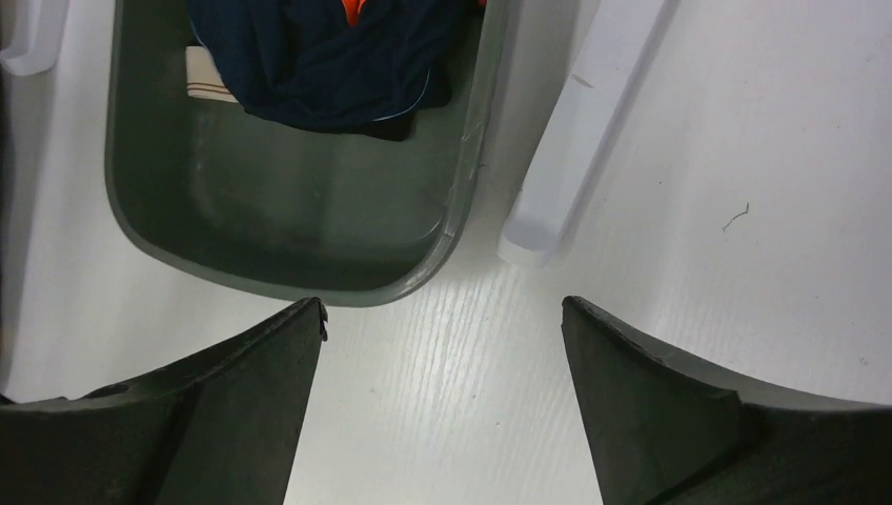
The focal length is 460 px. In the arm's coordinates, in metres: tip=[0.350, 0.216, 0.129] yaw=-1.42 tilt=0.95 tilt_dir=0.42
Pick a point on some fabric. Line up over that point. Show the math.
Fabric: pixel (323, 76)
Where the gripper would land: (511, 285)
Offset right in the image ≈ -0.098 m
Offset up in the image ≈ 0.118 m
Image right, in the arm's axes = (cos(yaw), sin(yaw)) = (cos(-1.42), sin(-1.42)) = (0.150, -0.989)
Image up, in the arm's axes = (-sin(yaw), cos(yaw)) = (0.989, 0.150)
Move = offset right * image right + offset up * image up = -0.098 * (0.150, -0.989) + 0.118 * (0.989, 0.150) = (0.102, 0.115) m
Target = tip + move = (0.350, 0.216) + (0.102, 0.115) = (0.452, 0.331) m
Distance to move = sqrt(0.102^2 + 0.115^2) = 0.154 m
Lined up before moving (within 0.02 m)? 0.154 >= 0.02, so no
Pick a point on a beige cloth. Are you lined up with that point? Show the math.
Beige cloth: pixel (205, 86)
Where the gripper would land: (511, 285)
Offset right in the image ≈ -0.214 m
Offset up in the image ≈ 0.136 m
Image right, in the arm's axes = (cos(yaw), sin(yaw)) = (cos(-1.42), sin(-1.42)) = (0.150, -0.989)
Image up, in the arm's axes = (-sin(yaw), cos(yaw)) = (0.989, 0.150)
Move = offset right * image right + offset up * image up = -0.214 * (0.150, -0.989) + 0.136 * (0.989, 0.150) = (0.102, 0.232) m
Target = tip + move = (0.350, 0.216) + (0.102, 0.232) = (0.452, 0.448) m
Distance to move = sqrt(0.102^2 + 0.232^2) = 0.253 m
Lined up (within 0.02 m)? 0.253 >= 0.02, so no
